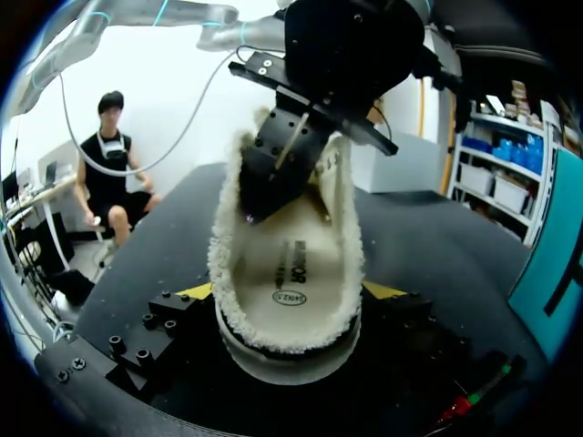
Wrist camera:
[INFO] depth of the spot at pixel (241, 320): 66 millimetres
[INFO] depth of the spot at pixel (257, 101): 1293 millimetres
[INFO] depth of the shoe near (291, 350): 57 millimetres
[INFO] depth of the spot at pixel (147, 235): 181 millimetres
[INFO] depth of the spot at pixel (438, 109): 1373 millimetres
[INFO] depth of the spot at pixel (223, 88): 1188 millimetres
